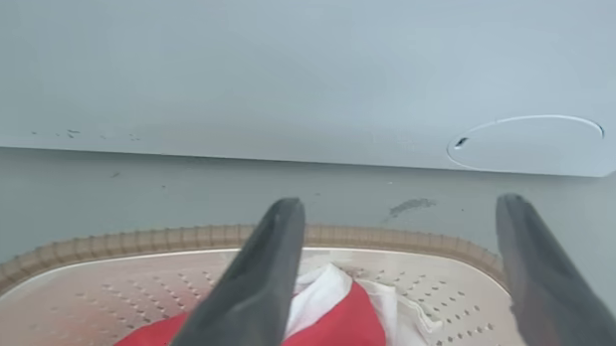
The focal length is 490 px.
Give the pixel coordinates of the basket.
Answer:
(108, 242)

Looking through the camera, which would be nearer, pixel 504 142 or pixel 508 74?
pixel 508 74

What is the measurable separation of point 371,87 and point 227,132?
11.6 centimetres

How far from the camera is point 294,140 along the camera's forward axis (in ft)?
1.168

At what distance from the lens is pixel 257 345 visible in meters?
0.086

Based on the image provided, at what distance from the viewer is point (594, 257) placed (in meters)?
0.403

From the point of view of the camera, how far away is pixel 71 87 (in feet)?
1.004

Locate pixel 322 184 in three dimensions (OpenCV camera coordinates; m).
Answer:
(0.013, 0.010, 0.421)

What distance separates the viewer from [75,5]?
23.4cm

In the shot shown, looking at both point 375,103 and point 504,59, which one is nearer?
point 504,59

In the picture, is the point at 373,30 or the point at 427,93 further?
the point at 427,93

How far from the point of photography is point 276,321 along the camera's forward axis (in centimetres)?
9.2

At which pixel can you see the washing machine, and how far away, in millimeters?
(278, 56), 258 millimeters

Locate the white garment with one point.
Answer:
(322, 288)

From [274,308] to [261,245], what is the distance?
0.045 ft

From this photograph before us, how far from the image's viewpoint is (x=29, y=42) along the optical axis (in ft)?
0.867

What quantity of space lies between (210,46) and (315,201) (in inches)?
7.41

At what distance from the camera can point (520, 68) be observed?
24.5 centimetres

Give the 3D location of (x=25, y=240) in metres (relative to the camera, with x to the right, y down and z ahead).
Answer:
(-0.205, 0.050, 0.406)

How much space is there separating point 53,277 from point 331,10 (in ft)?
0.597
